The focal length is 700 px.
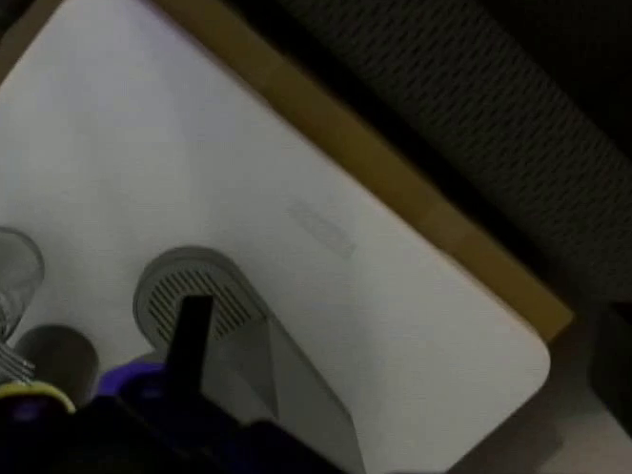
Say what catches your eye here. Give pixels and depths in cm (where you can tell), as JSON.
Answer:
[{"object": "white table", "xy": [130, 118], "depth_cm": 61.1}, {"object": "coffee maker", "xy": [315, 393]}]

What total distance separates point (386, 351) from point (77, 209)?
0.34 metres

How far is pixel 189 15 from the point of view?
619 millimetres

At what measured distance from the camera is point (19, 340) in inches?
25.94

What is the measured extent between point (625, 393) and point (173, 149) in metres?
0.52

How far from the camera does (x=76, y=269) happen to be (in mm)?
654

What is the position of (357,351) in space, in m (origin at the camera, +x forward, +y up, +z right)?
(0.720, -0.118, 0.042)

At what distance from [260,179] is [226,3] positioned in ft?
0.53

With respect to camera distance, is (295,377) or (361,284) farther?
(361,284)

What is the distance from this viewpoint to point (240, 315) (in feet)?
2.19

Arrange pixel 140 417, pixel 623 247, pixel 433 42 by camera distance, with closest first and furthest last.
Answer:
pixel 140 417, pixel 433 42, pixel 623 247

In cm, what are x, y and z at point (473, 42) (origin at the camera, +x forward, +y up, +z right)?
(69.0, 18.9, 15.2)

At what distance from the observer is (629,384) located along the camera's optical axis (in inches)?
5.83

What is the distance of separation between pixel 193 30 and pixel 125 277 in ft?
0.78

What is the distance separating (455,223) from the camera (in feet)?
2.33

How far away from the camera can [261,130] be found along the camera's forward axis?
2.055 feet

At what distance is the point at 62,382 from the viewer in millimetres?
599

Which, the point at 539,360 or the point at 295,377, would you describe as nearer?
the point at 295,377
